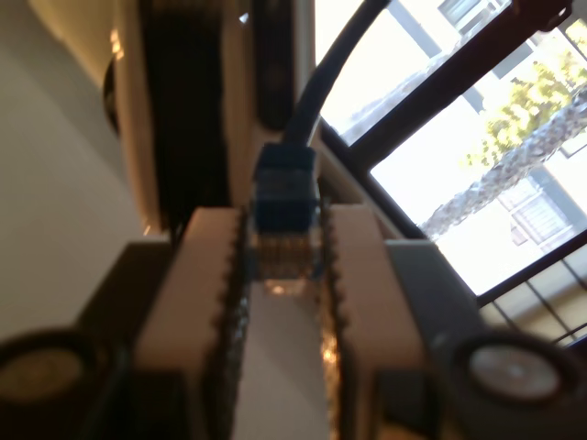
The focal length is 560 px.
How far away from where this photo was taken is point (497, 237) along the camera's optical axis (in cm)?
248.3

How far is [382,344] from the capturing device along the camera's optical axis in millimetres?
80

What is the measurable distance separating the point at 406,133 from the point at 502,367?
2.453 meters

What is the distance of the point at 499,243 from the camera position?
2.454m

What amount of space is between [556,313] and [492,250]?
49.4 cm

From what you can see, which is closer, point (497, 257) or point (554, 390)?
point (554, 390)

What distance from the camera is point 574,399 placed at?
0.068m

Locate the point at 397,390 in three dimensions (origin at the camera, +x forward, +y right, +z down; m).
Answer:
(0.073, 0.014, 0.022)

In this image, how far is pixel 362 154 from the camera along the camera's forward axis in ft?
8.100

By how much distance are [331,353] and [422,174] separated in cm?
263.9

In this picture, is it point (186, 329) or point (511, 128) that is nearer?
point (186, 329)

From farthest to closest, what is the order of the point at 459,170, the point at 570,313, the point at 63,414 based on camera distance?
1. the point at 459,170
2. the point at 570,313
3. the point at 63,414

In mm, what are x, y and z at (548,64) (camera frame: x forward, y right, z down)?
(2643, 1204, -745)

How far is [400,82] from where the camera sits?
249.6 centimetres

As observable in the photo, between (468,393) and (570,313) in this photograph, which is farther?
(570,313)

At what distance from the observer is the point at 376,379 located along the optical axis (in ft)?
0.245

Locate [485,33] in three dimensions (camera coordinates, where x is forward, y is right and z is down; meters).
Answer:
(2.267, 0.782, -0.765)

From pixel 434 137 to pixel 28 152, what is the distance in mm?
2064

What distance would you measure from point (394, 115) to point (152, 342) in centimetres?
243.3

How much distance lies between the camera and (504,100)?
2.738 meters

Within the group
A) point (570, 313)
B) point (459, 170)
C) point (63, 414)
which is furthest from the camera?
point (459, 170)

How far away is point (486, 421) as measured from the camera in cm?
6.8
